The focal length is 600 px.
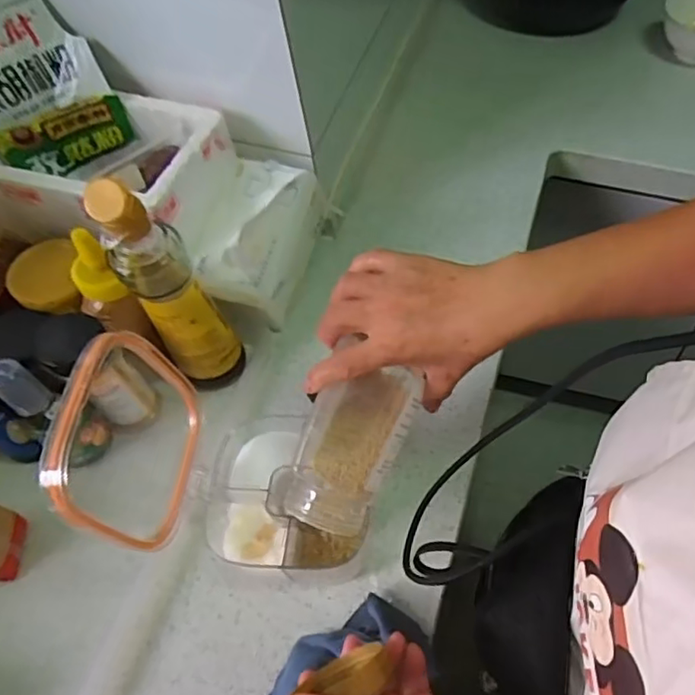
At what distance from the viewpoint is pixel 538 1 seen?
36.07 inches

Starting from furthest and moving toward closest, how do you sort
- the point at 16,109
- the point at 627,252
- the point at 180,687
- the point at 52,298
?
the point at 16,109 > the point at 52,298 > the point at 180,687 > the point at 627,252

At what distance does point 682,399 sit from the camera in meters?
0.27

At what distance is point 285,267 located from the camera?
66.8 centimetres

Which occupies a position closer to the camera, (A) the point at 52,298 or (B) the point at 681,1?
(A) the point at 52,298

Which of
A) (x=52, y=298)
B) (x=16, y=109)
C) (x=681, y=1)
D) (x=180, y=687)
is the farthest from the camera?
(x=681, y=1)

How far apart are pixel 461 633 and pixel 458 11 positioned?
96.6cm

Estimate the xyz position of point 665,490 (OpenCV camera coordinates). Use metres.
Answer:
(0.131, 0.058, 0.224)

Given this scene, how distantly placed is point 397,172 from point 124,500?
1.679 feet

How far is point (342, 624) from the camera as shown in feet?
1.69

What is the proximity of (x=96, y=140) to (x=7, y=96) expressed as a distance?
7.8 cm

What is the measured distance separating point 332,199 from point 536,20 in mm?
508

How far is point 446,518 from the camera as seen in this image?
1.815 ft

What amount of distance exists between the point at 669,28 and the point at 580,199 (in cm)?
30.1

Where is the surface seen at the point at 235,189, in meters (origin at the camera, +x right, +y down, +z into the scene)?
(-0.104, -0.161, 0.664)

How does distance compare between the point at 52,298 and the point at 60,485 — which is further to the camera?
the point at 52,298

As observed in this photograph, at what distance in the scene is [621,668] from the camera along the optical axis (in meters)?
0.24

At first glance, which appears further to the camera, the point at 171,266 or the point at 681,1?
the point at 681,1

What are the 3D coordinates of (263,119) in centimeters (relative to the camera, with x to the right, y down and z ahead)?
(-8.4, -25.9, 73.6)

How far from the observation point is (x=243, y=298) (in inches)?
25.17

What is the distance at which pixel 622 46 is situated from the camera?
3.105 feet

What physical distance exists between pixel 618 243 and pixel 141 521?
472 mm

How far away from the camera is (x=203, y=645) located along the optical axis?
0.52 metres
